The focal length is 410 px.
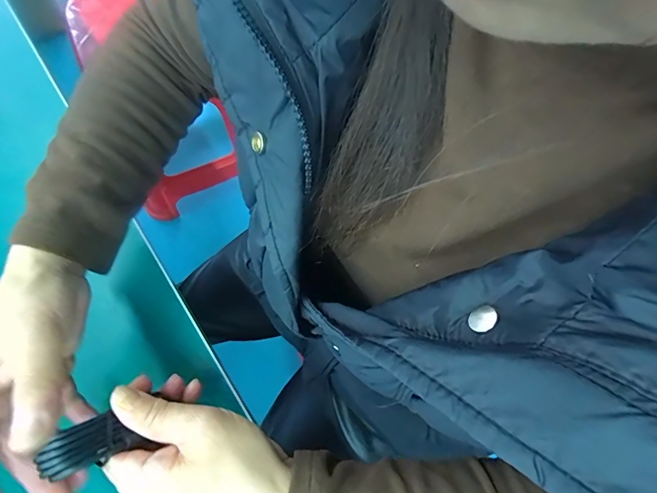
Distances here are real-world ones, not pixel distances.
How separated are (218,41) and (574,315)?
18.7cm

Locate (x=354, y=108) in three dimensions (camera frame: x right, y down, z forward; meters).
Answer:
(0.012, -0.064, 0.191)

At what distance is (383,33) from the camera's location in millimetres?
174

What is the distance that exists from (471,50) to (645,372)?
0.399 feet

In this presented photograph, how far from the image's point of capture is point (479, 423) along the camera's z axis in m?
0.12

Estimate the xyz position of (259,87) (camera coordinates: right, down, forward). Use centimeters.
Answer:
(-3.3, -7.5, 19.1)

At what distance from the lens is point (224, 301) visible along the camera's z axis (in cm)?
60.9

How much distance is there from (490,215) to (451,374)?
0.07 metres

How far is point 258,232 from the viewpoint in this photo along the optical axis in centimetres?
25.7

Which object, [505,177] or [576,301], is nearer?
[576,301]

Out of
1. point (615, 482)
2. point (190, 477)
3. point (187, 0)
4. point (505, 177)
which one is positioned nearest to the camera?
point (615, 482)

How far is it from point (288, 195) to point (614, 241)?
129 millimetres

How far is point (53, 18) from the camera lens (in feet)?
4.42

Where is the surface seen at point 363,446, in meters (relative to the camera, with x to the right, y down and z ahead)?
(0.040, 0.232, 0.478)

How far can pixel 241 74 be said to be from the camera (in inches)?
7.57

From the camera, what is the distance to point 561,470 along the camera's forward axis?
0.349ft

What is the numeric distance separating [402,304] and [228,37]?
0.15m

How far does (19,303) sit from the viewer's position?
8.18 inches

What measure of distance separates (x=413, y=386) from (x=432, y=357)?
0.036 ft

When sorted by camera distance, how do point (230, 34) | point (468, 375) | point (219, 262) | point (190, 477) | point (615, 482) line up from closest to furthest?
point (615, 482)
point (468, 375)
point (230, 34)
point (190, 477)
point (219, 262)

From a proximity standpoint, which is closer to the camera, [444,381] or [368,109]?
[444,381]

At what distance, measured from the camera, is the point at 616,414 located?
0.10 meters

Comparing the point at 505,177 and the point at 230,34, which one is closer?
the point at 505,177
